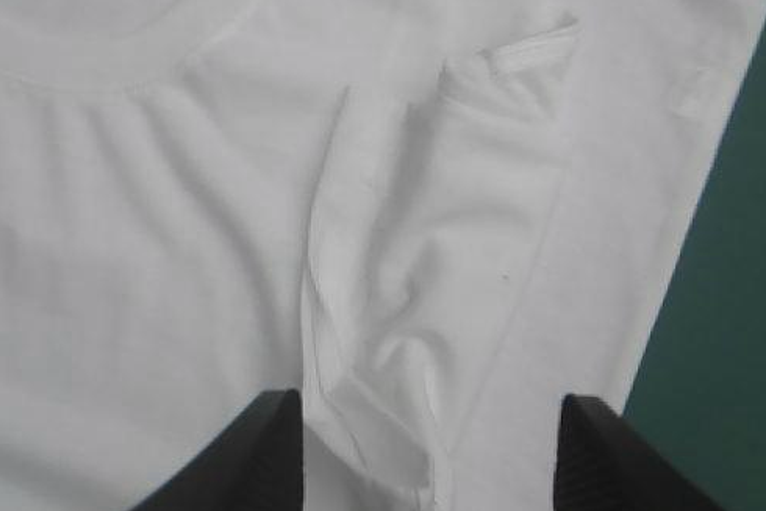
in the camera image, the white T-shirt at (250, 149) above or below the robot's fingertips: above
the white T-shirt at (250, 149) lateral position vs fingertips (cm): 6 left
